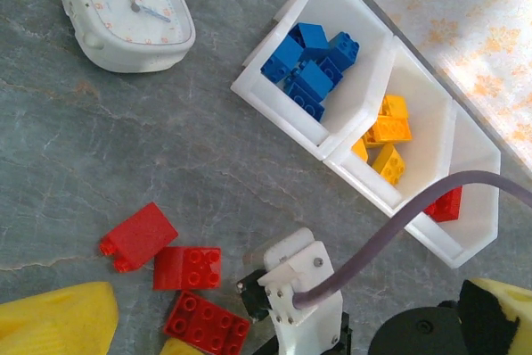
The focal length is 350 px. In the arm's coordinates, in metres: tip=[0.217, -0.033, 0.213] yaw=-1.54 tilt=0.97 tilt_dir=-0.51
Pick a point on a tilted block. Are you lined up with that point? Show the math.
Tilted block: pixel (138, 236)
Going straight down, the gripper lands at: (119, 293)
Offset right in the picture ≈ 0.001 m
Offset up in the picture ≈ 0.037 m
Picture right, in the arm's axes = (cos(yaw), sin(yaw)) = (cos(-1.54), sin(-1.54)) = (0.031, -1.000)
Picture up, in the arm's axes = (-sin(yaw), cos(yaw)) = (1.000, 0.031)
Move = offset right * picture right + offset up * picture up = 0.001 * (0.031, -1.000) + 0.037 * (1.000, 0.031) = (0.037, 0.000) m
Target = tip + move = (0.217, -0.033) + (0.037, 0.000) = (0.254, -0.033) m
Length of the move = sqrt(0.037^2 + 0.000^2) = 0.037 m
Lined up (within 0.02 m)? 0.037 >= 0.02, so no
